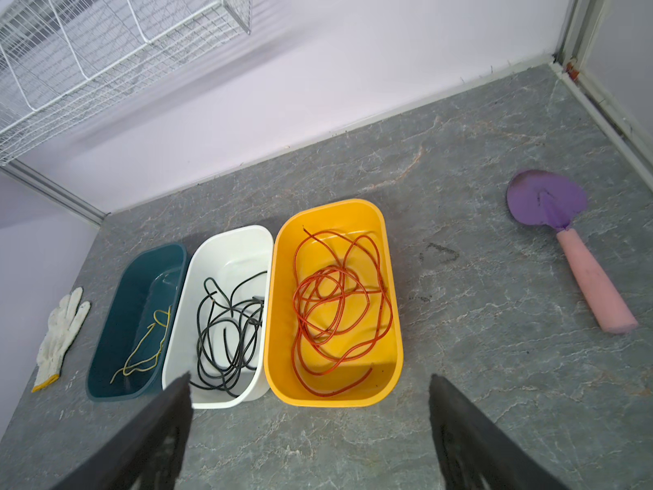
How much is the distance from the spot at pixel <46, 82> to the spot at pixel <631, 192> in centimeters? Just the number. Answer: 93.8
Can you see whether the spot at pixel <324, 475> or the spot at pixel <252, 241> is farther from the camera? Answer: spot at pixel <252, 241>
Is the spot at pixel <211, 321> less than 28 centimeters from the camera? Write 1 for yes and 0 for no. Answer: 0
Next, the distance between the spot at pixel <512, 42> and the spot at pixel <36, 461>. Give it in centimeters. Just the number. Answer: 108.6
